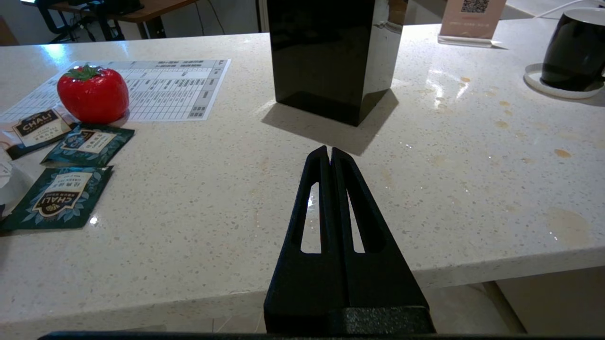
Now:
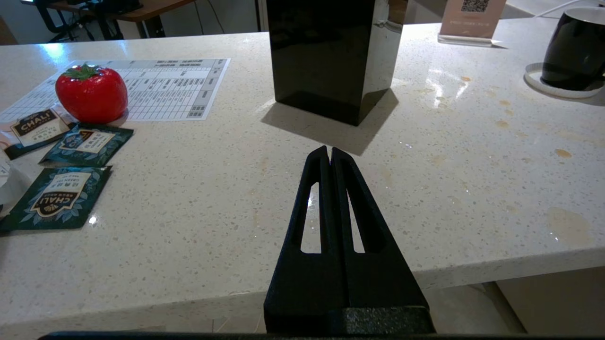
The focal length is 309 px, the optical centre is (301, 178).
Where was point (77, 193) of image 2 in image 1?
[79, 193]
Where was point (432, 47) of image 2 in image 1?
[432, 48]
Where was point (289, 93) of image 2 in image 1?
[289, 94]
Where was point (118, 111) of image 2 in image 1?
[120, 112]
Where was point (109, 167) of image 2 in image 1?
[111, 167]
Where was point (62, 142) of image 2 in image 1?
[64, 143]
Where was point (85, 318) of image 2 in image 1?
[87, 316]
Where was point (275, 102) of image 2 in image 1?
[275, 102]
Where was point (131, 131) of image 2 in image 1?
[132, 131]
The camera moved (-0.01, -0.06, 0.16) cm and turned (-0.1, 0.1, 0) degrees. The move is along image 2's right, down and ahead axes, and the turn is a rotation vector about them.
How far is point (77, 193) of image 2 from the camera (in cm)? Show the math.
Match in image 1: (79, 193)
Lens distortion: small
With the camera's turn undone = (79, 193) rotated by (0.1, -0.1, 0) degrees = (78, 192)
Shift in x = 78 - 77 = 1 px, too small to triangulate
Depth by eye ≈ 32.5 cm
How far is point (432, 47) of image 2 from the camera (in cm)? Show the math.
Match in image 1: (432, 48)
Lens distortion: small
With the camera's turn undone = (432, 48) rotated by (0.1, -0.1, 0) degrees = (431, 47)
Shift in x = 431 - 432 = -1 px, too small to triangulate
Depth by eye ≈ 60.9 cm
